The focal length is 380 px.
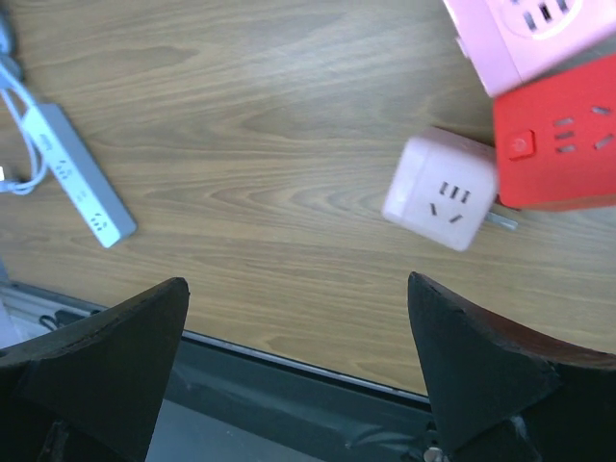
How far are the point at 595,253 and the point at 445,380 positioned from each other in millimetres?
200

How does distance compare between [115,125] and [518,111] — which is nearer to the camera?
[518,111]

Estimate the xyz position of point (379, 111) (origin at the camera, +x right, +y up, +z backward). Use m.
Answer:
(0.050, 0.087, -0.270)

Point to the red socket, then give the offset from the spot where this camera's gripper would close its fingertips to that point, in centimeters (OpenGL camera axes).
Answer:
(558, 144), offset (11.8, 5.9, -2.1)

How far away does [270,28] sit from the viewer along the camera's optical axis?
11.12 inches

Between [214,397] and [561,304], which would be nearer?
[561,304]

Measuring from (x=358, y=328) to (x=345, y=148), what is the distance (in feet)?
0.552

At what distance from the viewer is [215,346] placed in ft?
1.547

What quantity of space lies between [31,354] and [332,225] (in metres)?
0.264

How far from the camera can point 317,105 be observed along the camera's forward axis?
0.290 meters

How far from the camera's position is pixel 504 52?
0.570ft

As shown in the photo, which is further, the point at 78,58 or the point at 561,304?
the point at 78,58

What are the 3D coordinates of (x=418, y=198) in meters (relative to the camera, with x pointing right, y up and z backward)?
(0.063, 0.021, -0.222)

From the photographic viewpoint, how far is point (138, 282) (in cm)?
49.5

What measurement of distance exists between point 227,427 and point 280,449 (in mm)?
86

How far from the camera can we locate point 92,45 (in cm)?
37.1

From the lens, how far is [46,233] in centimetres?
55.2

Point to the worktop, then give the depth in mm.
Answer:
(241, 115), 325 mm

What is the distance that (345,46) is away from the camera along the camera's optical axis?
0.865ft
